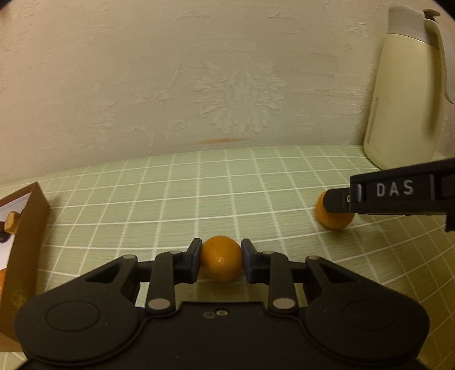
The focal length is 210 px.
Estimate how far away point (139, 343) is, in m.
0.04
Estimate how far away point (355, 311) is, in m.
0.05
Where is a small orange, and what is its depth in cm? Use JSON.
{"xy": [221, 260], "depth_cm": 12.4}
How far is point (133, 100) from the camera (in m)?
0.27
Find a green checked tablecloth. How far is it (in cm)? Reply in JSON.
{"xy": [199, 193], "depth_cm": 23.0}
